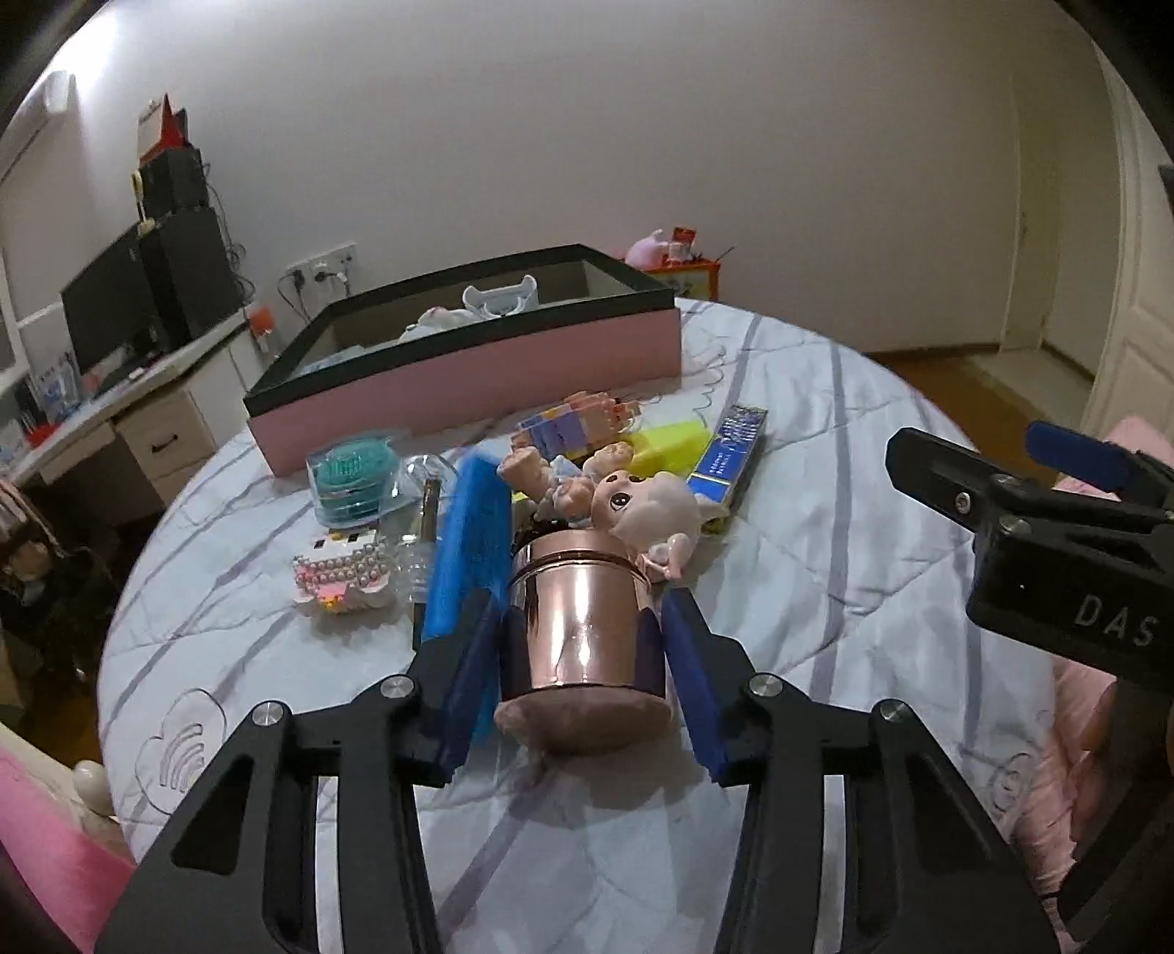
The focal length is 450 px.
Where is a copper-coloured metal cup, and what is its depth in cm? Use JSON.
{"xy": [585, 650], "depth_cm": 9.8}
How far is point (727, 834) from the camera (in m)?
0.083
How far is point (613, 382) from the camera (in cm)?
27.5
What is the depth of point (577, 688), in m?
0.090
